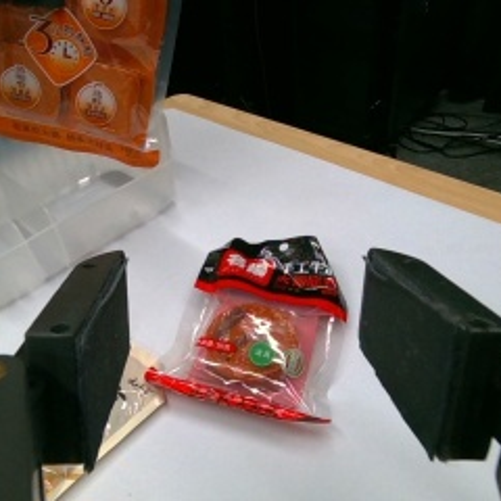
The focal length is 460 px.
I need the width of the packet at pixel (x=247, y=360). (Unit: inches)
I'd say 4.3 in.

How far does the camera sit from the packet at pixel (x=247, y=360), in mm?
Somewhere near 284 mm.

